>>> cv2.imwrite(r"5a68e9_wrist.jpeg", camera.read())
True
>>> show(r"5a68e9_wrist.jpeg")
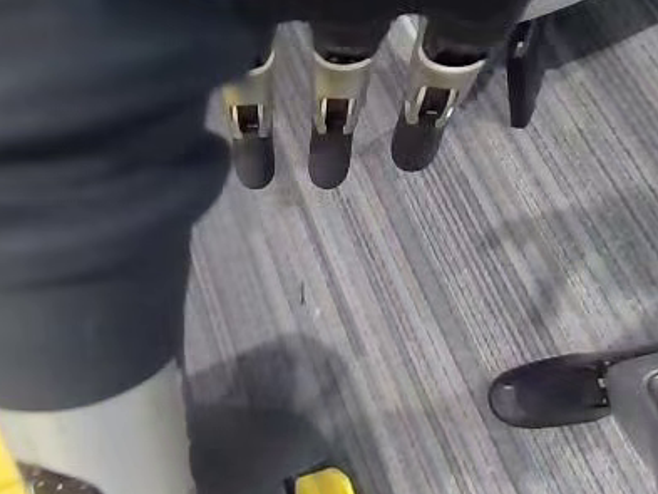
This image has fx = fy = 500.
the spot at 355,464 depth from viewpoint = 61.8 cm
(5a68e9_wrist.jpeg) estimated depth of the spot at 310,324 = 68.9 cm
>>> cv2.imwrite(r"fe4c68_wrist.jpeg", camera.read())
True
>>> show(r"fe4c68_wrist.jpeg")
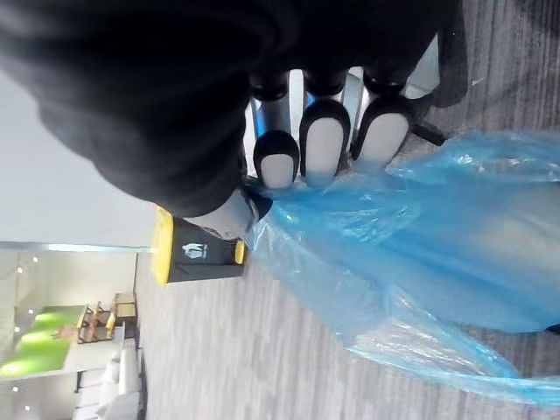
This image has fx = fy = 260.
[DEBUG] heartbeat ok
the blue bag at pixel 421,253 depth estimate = 14.4 cm
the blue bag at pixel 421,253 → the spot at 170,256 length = 118.4 cm
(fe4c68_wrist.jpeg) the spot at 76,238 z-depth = 130.5 cm
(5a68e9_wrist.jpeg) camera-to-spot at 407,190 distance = 68.7 cm
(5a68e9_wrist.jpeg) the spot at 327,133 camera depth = 17.1 cm
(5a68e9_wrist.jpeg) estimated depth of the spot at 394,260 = 67.0 cm
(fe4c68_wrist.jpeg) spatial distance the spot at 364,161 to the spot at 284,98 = 4.2 cm
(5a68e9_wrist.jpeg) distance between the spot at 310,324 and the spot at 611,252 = 34.6 cm
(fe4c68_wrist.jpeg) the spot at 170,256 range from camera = 119.0 cm
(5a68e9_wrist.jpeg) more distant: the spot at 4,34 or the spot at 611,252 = The spot at 611,252
